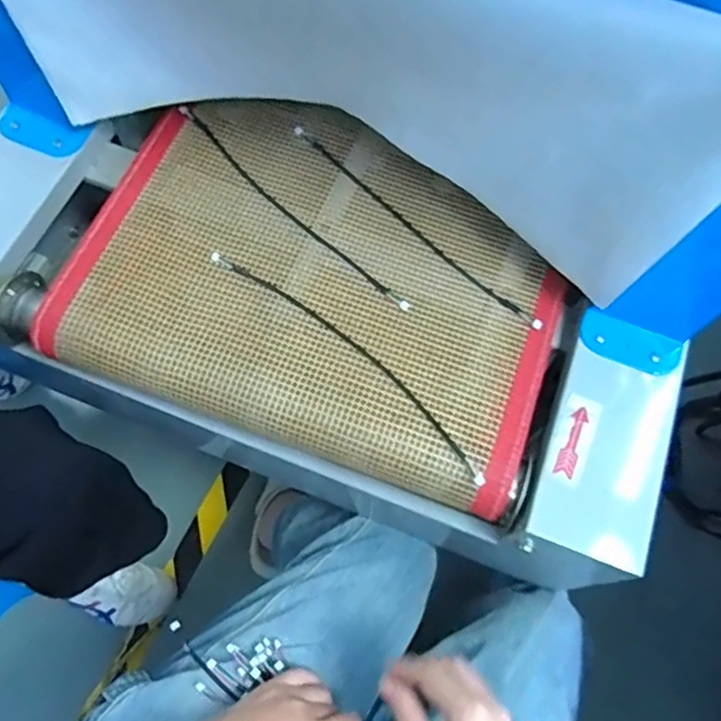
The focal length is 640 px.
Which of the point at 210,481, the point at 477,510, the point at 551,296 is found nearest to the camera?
the point at 477,510

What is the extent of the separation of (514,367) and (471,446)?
0.246 ft

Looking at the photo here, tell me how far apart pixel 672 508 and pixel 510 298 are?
2.511ft

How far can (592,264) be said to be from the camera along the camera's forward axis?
19.23 inches

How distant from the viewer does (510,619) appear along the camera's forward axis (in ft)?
1.83

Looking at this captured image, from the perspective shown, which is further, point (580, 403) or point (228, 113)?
point (228, 113)

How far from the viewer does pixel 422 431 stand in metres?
0.49

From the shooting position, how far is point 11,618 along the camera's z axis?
0.96 metres

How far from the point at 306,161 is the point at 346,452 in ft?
0.87

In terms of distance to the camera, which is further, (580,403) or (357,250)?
(357,250)

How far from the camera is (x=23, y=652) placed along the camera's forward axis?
968mm

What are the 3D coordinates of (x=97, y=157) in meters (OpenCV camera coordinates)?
(-0.237, -0.183, 0.575)

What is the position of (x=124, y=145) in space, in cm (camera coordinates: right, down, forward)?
(-22.4, -20.4, 60.5)

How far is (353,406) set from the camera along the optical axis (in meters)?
0.50

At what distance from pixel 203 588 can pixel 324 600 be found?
0.49 metres

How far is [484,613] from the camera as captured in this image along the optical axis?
1.960ft

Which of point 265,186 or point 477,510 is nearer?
point 477,510

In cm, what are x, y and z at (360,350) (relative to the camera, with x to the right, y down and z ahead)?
(0.0, -0.8, 50.4)

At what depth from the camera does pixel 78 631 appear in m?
1.00

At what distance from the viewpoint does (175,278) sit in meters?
0.52

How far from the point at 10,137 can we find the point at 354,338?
355mm

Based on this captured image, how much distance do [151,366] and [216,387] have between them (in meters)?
0.05

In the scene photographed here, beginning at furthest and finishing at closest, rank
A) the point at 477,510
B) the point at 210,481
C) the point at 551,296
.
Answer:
1. the point at 210,481
2. the point at 551,296
3. the point at 477,510
